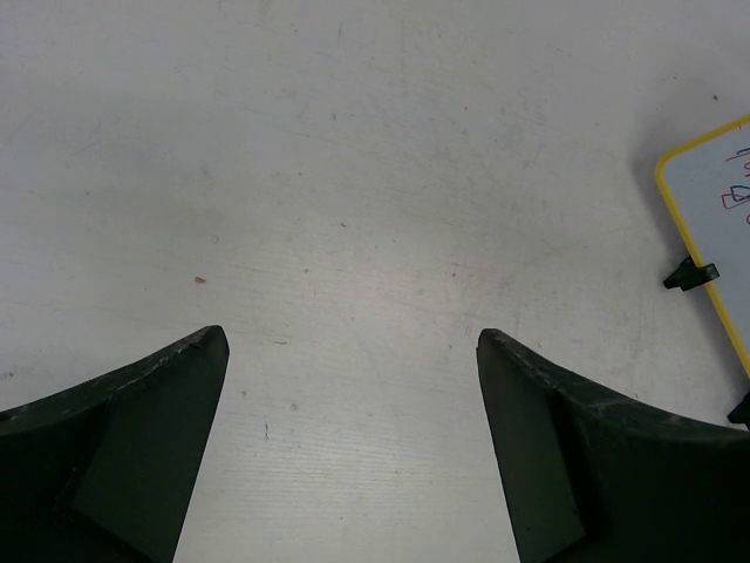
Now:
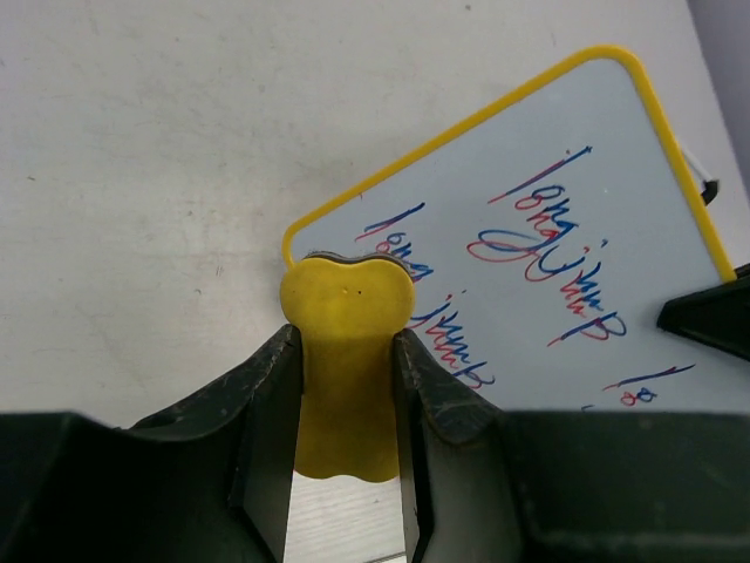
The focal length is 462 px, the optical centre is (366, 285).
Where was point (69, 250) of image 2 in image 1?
[362, 293]
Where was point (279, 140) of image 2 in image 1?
[532, 216]
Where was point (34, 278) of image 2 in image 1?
[335, 313]
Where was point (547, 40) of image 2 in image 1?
out of view
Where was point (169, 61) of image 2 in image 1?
[457, 128]
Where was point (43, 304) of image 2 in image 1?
[338, 337]
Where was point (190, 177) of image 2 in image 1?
[458, 241]
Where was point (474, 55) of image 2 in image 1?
hidden
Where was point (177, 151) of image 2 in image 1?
[452, 216]
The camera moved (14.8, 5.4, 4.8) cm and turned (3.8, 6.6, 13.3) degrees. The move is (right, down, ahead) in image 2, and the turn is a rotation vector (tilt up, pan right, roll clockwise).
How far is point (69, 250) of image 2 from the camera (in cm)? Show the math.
In image 1: (362, 293)
Lens distortion: small
Corrected for the turn = (362, 293) rotated by (-3.8, -6.6, -13.3) degrees = (314, 331)
Parallax in x = 314 - 69 = 245 px
Pixels from centre = 314 - 366 = -52 px
Depth = (focal length × move right - pixels from centre × move ahead) / parallax = (462 × 14.8 - (-52) × 4.8) / 245 = (6837.6 - (-249.6)) / 245 = 7087.2 / 245 = 28.9 cm
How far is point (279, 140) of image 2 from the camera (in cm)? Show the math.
In image 1: (532, 216)
Lens distortion: small
Corrected for the turn = (532, 216) rotated by (-3.8, -6.6, -13.3) degrees = (457, 220)
Parallax in x = 457 - 279 = 178 px
Pixels from centre = 457 - 366 = 91 px
Depth = (focal length × move right - pixels from centre × move ahead) / parallax = (462 × 14.8 - 91 × 4.8) / 178 = (6837.6 - 436.8) / 178 = 6400.8 / 178 = 36.0 cm
